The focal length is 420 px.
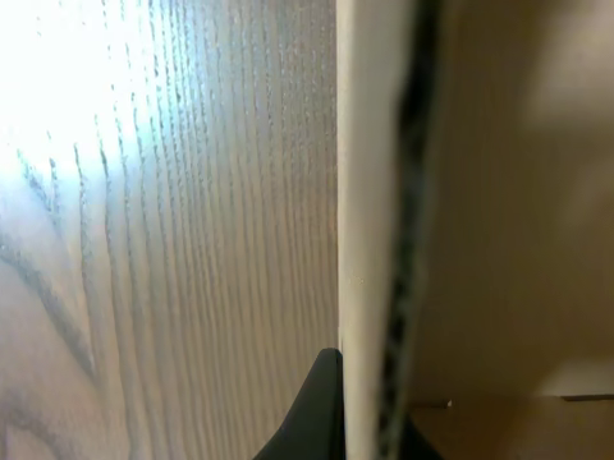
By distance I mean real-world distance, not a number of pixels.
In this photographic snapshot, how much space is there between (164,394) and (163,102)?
0.146 metres

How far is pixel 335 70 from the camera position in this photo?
17.9 centimetres

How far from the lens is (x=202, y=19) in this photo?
0.173 metres

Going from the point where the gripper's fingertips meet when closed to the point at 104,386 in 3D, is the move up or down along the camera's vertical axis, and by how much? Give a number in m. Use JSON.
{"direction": "down", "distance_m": 0.046}

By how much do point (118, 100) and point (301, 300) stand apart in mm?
122

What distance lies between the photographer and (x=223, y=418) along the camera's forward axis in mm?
228

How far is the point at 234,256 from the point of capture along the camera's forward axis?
20.2 cm

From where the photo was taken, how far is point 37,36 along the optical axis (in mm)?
175

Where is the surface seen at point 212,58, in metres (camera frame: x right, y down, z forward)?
(-0.039, -0.072, 0.177)

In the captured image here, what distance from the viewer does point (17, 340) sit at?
21.3 centimetres

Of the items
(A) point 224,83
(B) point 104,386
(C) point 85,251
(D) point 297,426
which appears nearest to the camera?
(D) point 297,426

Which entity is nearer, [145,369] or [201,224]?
[201,224]

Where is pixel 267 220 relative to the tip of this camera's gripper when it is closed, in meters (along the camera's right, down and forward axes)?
(-0.026, -0.039, 0.103)

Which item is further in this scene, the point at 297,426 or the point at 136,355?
the point at 136,355

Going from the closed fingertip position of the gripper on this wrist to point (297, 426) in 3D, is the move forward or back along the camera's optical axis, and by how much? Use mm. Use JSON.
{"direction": "back", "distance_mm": 31}

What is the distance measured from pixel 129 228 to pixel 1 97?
72 mm

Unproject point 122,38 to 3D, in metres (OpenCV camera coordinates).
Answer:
(-0.075, -0.078, 0.175)

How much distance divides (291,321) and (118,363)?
0.090m

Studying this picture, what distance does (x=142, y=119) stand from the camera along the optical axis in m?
0.184

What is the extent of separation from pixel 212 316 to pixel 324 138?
0.337 feet

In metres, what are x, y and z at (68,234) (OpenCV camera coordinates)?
(-0.108, 0.002, 0.199)

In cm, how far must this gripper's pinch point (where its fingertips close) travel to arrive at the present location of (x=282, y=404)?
14.6

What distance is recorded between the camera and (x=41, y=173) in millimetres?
191

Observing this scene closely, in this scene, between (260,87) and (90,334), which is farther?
(90,334)

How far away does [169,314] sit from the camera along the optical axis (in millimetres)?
210

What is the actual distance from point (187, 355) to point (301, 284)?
7.0cm

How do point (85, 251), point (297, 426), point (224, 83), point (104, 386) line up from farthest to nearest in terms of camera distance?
point (104, 386)
point (85, 251)
point (224, 83)
point (297, 426)
